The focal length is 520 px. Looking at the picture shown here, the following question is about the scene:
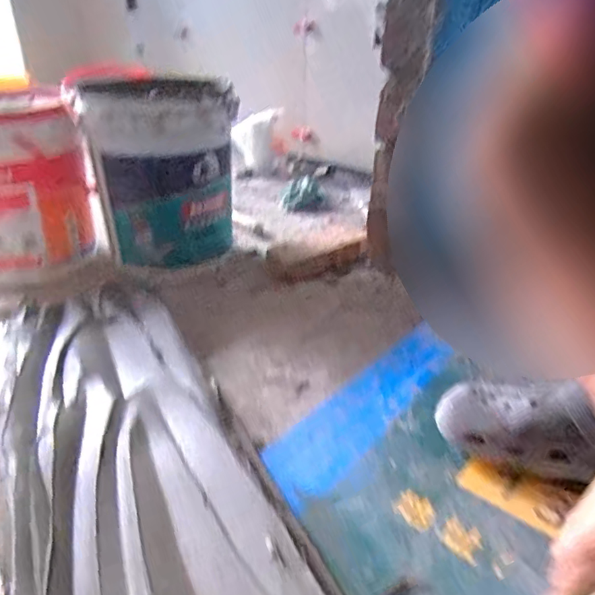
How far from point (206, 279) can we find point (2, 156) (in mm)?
429

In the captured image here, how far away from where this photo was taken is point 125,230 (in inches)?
40.26

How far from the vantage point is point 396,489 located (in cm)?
52.6

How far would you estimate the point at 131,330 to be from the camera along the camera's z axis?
2.357 feet

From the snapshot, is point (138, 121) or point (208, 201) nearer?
point (138, 121)

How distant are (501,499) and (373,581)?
6.26 inches

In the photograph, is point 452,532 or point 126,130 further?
point 126,130

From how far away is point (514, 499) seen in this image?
0.509 meters

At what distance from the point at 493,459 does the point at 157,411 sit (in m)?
0.366

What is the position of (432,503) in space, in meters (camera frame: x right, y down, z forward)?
(0.131, 0.201, 0.509)

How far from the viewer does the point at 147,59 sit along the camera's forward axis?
1.347m

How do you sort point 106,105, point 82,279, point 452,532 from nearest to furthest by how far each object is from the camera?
1. point 452,532
2. point 106,105
3. point 82,279

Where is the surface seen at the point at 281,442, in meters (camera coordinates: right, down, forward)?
(-0.018, 0.159, 0.573)

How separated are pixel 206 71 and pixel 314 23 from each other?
398 mm

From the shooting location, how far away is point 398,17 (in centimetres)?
80.9

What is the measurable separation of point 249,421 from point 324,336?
22.4 centimetres

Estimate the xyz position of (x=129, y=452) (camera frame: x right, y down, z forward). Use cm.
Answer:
(-17.2, 15.9, 53.7)

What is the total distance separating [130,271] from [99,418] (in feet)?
1.723

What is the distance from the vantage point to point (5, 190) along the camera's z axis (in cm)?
99.8

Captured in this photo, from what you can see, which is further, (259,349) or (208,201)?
(208,201)

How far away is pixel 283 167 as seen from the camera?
1.813m

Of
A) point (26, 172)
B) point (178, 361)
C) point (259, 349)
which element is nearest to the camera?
point (178, 361)

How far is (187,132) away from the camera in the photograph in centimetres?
93.5
